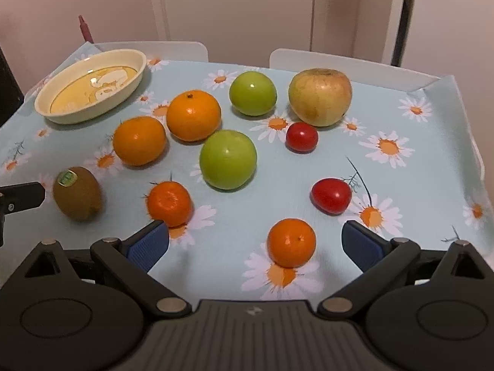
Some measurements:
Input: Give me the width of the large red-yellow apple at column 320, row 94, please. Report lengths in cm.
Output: 7.1 cm
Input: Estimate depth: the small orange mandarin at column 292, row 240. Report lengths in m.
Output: 0.197 m
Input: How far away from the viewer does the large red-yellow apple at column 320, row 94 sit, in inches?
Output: 11.3 in
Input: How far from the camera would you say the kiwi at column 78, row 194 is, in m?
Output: 0.225 m
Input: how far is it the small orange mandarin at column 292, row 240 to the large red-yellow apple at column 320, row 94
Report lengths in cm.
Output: 16.0 cm
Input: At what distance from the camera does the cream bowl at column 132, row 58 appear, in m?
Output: 0.443 m
